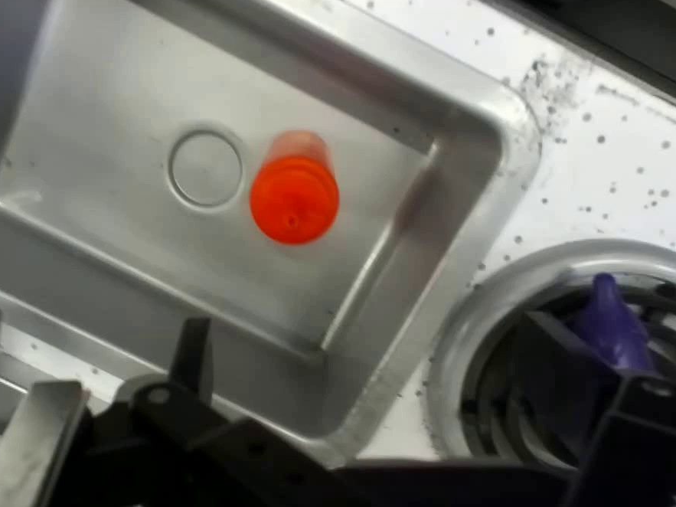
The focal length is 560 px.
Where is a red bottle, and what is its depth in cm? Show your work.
Location: (294, 198)
Endpoints: (252, 187), (337, 187)
Size in the image = 337 - 252 = 85 px
Real size: about 3.1 cm
Depth = focal length * real size / size in the image = 560 * 3.1 / 85 = 20.4 cm
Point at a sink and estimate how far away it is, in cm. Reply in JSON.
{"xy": [112, 186], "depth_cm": 29.9}
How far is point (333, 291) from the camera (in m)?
0.309
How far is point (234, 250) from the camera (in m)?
0.303
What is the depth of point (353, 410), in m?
0.241
